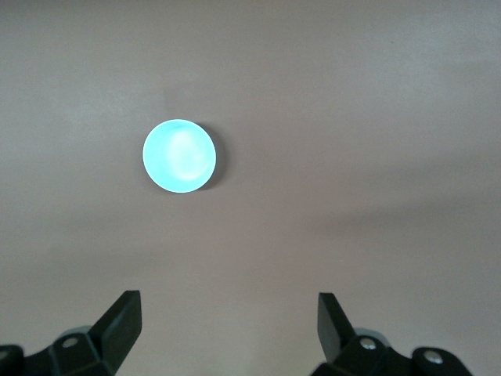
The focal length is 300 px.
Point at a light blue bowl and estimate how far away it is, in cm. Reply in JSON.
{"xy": [178, 150], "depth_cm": 52.9}
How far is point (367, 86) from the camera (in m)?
0.501
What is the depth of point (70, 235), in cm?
57.3
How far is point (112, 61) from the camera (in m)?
0.506
